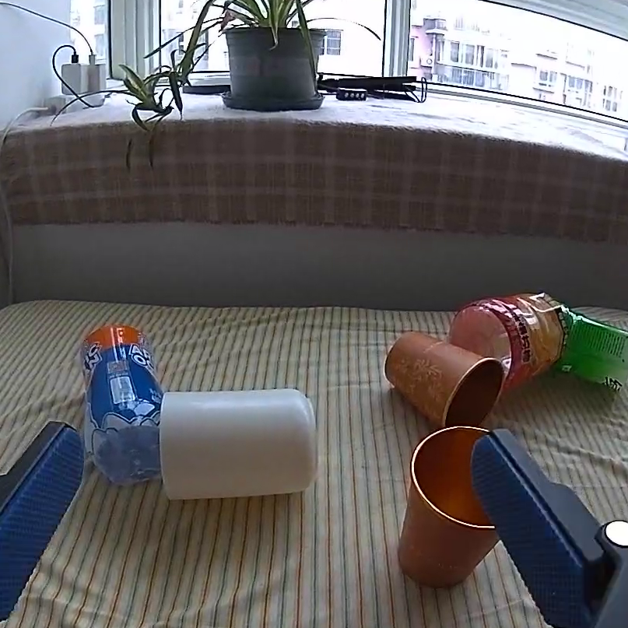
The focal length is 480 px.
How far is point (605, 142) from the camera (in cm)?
63.3
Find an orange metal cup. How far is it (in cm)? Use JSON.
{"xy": [450, 535], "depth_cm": 20.5}
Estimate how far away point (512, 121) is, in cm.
68.7
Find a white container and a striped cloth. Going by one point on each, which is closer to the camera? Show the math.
White container: at (229, 443), depth ≈ 27.3 cm
Striped cloth: at (285, 598), depth ≈ 23.8 cm
Depths: 23.8 < 27.3
Answer: striped cloth
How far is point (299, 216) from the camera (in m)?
0.58
